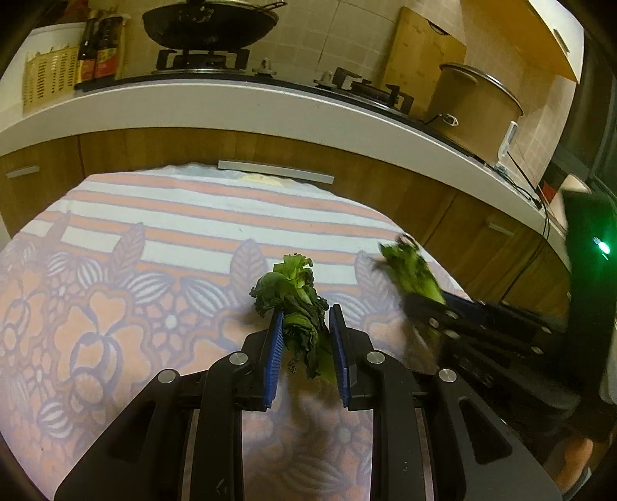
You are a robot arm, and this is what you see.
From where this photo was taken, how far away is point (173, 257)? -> 15.4 cm.
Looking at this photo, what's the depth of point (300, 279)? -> 11.9 cm.
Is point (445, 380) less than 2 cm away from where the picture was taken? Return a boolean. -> False
